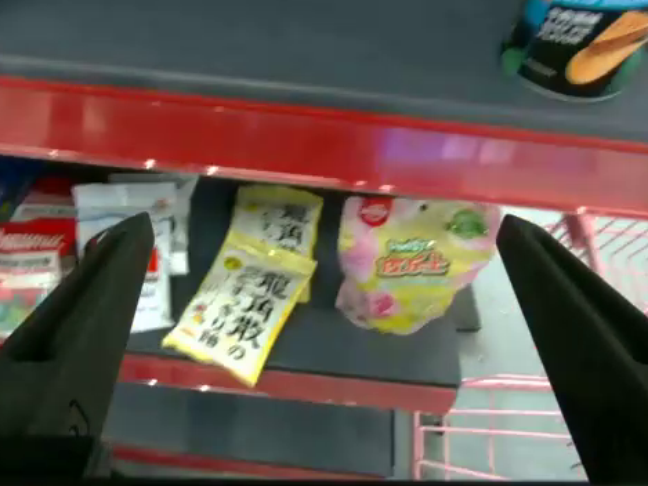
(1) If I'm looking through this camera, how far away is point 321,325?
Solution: 62.5 cm
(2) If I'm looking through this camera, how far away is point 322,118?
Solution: 22.3 cm
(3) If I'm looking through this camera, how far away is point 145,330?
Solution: 57.2 cm
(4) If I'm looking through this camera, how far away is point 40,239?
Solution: 58.6 cm
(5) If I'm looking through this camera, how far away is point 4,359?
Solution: 7.2 cm
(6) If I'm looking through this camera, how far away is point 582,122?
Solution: 23.5 cm
